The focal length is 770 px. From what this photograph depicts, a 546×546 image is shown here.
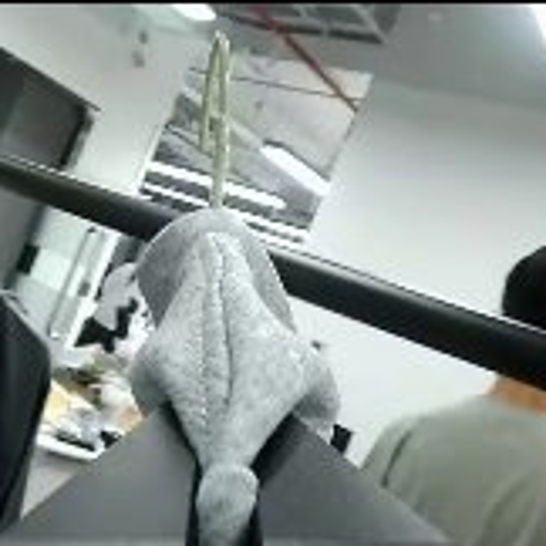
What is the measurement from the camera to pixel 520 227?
3534 mm

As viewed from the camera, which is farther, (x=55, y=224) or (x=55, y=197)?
(x=55, y=224)

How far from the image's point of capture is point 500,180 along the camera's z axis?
366.2cm

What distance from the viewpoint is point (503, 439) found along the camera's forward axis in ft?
3.388

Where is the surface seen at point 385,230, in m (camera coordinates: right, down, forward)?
(0.552, -0.205, 3.875)

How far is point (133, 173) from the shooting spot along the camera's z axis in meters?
4.732

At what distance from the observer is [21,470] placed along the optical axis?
0.732m

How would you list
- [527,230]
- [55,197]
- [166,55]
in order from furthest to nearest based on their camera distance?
1. [166,55]
2. [527,230]
3. [55,197]

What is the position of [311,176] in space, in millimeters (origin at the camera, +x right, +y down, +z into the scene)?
(218, -546, 4488)

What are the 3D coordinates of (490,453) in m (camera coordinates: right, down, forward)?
(0.286, 0.238, 1.029)

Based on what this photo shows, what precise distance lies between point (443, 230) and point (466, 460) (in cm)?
276.8

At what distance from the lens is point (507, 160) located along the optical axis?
3.679m

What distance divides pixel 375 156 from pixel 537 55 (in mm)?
877

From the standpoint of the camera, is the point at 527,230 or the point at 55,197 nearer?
the point at 55,197

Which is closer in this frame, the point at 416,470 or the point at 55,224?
the point at 416,470

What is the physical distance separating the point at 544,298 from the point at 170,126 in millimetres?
3988

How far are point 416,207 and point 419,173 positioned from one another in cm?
17.7

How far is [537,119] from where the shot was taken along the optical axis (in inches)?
144.45

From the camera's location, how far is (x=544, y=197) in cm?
352.5

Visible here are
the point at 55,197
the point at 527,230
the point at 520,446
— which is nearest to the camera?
the point at 55,197

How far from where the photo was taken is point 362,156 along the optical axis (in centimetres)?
409.5

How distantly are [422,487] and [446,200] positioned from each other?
9.324ft

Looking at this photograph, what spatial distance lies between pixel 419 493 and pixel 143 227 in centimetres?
66.2
